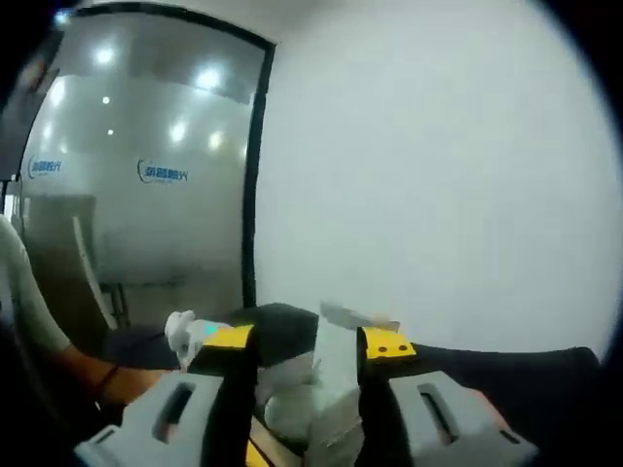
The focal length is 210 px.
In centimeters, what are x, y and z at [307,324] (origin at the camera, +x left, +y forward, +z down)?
(0.9, 61.9, 29.7)

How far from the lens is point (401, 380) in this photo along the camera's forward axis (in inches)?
2.10

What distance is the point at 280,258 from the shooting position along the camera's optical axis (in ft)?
2.74

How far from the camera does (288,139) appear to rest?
81.6cm

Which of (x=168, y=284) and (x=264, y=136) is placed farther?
(x=264, y=136)

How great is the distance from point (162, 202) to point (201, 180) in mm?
209

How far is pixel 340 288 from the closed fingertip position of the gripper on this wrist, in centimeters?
52.8

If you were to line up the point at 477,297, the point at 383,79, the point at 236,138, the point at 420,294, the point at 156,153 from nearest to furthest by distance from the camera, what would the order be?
1. the point at 477,297
2. the point at 420,294
3. the point at 383,79
4. the point at 156,153
5. the point at 236,138

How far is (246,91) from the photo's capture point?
0.90 m

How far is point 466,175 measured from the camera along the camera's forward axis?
37.4cm

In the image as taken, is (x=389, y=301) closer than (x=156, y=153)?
Yes

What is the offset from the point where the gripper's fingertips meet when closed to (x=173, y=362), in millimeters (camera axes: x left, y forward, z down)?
(314, 184, 233)

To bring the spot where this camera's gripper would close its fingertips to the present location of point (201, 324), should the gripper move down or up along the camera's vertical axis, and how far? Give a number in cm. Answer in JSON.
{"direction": "down", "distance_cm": 4.3}

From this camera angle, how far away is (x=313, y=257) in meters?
0.71

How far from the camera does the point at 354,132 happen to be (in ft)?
1.94

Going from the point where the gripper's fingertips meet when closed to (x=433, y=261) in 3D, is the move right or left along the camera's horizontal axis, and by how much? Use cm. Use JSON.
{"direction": "right", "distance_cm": 29.5}

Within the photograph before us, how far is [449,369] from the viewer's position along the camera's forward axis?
29.4 centimetres

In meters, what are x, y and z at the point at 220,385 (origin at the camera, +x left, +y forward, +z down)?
(0.030, 0.049, 0.051)

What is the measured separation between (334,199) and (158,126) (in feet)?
2.65

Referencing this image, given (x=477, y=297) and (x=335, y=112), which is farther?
(x=335, y=112)

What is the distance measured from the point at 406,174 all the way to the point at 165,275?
0.95 metres

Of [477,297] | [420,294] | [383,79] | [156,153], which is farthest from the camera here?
[156,153]

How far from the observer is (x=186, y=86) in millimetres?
655

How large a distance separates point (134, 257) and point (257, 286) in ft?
1.97

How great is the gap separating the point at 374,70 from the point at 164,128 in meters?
0.87

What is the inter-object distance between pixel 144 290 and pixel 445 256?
104.5 centimetres

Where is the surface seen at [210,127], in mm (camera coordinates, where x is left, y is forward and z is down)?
(467, 794, -495)
